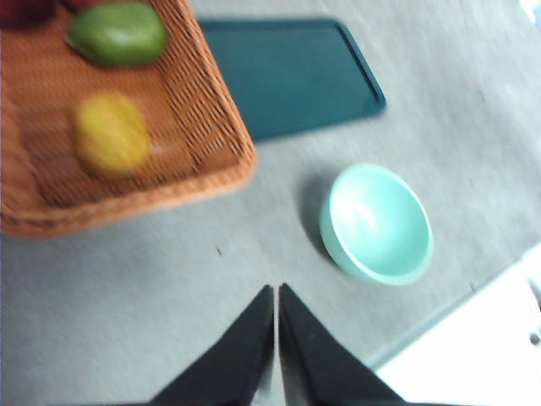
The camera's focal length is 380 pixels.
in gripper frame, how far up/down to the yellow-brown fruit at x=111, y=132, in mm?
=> 20 millimetres up
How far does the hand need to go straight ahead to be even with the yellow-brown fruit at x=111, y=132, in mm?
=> 182 millimetres
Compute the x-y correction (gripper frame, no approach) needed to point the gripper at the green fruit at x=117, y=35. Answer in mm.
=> 135 millimetres to the left, 90 millimetres up
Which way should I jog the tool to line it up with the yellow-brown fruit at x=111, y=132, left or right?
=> Left
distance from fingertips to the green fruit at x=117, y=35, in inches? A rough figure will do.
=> 12 inches
